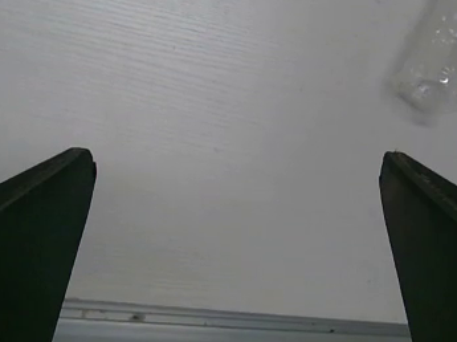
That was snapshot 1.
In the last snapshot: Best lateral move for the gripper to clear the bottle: left.
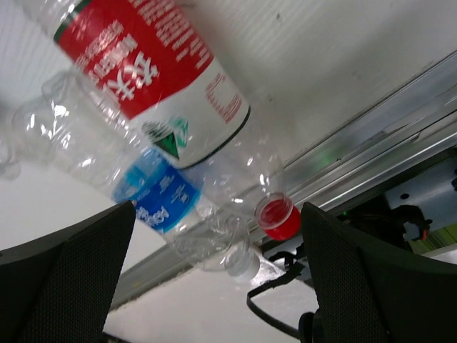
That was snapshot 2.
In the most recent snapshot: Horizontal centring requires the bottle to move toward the right.
